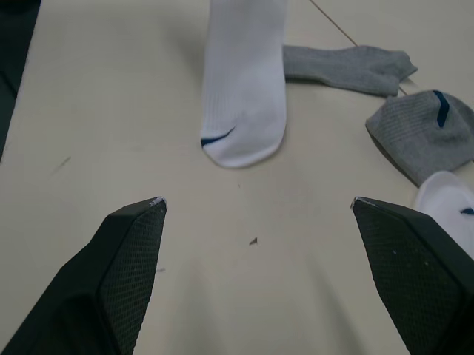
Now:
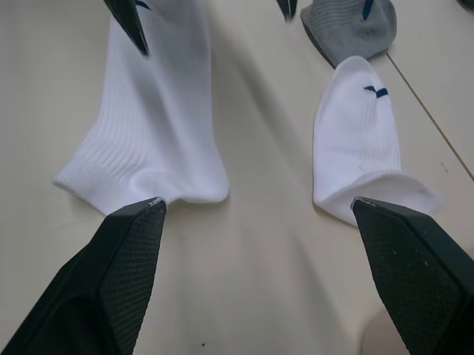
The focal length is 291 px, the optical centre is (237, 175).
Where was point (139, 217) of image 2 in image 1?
on the gripper
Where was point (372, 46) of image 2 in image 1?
[456, 155]
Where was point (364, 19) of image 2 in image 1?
[441, 127]
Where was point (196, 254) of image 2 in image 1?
out of view
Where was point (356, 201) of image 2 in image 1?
on the gripper
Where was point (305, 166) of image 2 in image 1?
hidden
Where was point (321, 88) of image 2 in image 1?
hidden
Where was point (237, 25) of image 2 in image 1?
[300, 143]
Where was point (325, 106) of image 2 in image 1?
hidden
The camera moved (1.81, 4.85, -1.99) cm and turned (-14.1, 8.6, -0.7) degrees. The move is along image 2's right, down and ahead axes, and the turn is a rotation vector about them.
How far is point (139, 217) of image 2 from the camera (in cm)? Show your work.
In image 1: it moves with the camera, so can't triangulate
Depth by eye ~ 7.8 cm
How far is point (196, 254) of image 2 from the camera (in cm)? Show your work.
In image 1: out of view, so can't triangulate
Depth by eye ~ 16.8 cm
